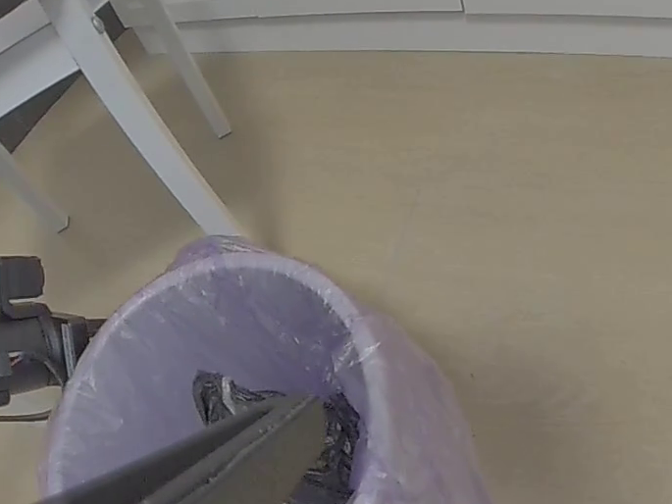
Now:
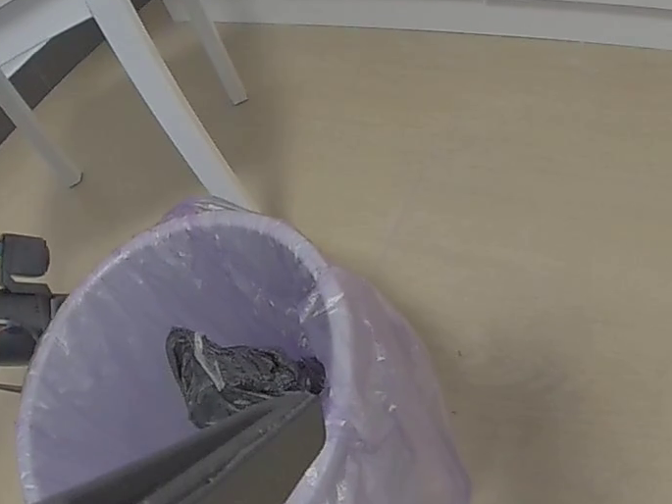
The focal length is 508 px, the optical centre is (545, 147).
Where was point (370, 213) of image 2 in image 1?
[368, 241]
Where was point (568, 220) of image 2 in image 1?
[566, 234]
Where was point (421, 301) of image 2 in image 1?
[428, 326]
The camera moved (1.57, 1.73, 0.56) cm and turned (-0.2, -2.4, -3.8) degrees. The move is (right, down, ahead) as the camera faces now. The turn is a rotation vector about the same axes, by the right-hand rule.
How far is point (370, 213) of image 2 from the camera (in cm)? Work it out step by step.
Match in image 1: (368, 241)
Lens distortion: too large to triangulate
Estimated depth ~ 59.3 cm
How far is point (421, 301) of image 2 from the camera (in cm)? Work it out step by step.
Match in image 1: (428, 326)
Lens distortion: too large to triangulate
Estimated depth ~ 50.8 cm
